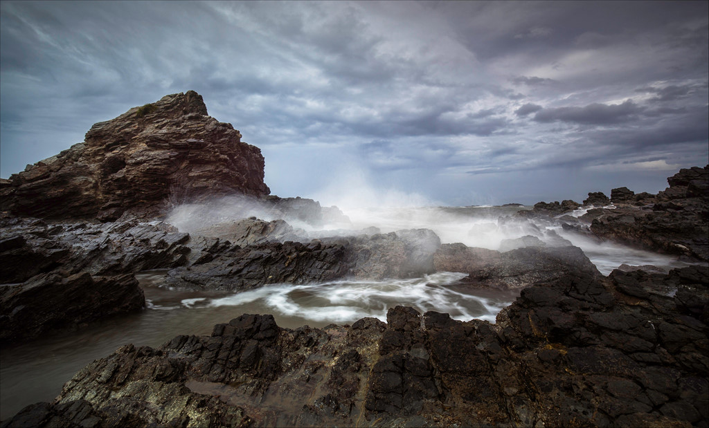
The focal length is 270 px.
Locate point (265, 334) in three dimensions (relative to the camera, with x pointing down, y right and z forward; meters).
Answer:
(2.04, -1.51, 4.62)

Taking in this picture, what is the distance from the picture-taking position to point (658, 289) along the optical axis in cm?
479

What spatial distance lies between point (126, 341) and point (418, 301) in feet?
25.0

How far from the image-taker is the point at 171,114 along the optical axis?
23.8 m

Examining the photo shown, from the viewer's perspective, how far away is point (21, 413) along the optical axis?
2916 mm

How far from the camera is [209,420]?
3016mm

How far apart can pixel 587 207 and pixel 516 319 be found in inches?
1261

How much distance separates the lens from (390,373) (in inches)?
139

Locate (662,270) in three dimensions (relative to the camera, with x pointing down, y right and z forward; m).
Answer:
(1.82, 9.89, 8.75)

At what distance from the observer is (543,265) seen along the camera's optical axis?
31.0ft

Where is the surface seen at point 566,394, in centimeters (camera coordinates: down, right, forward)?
(203, 238, 305)

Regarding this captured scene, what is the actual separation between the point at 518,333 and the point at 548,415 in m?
1.28

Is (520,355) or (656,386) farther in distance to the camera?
(520,355)

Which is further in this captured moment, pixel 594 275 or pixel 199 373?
pixel 594 275

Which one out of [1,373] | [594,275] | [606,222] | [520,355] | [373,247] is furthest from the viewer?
[606,222]

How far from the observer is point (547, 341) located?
12.6 feet

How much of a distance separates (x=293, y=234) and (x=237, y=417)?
12298 mm

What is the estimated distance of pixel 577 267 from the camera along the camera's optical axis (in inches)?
358

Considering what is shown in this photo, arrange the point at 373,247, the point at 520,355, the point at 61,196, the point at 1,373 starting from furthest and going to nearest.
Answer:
the point at 61,196 → the point at 373,247 → the point at 1,373 → the point at 520,355

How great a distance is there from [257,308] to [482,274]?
7796mm

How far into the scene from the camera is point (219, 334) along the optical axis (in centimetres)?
459

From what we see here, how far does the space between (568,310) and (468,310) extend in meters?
3.63

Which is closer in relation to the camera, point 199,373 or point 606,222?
point 199,373
